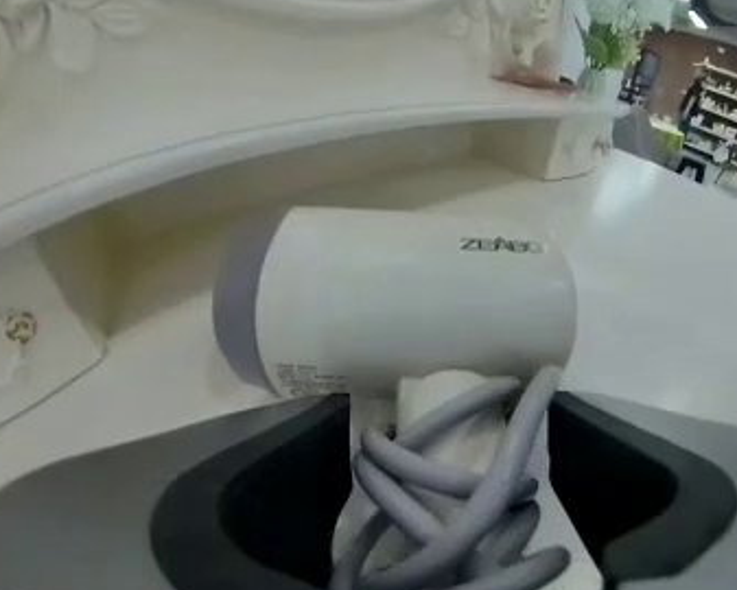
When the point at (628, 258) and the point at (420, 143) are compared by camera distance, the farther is the point at (420, 143).
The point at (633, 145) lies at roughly 721 mm from the camera.
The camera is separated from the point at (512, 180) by 307 mm.
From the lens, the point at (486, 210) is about 263 mm away.
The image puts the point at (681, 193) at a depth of 301 mm.
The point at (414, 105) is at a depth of 173 mm.
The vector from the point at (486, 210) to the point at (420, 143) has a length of 102 mm.
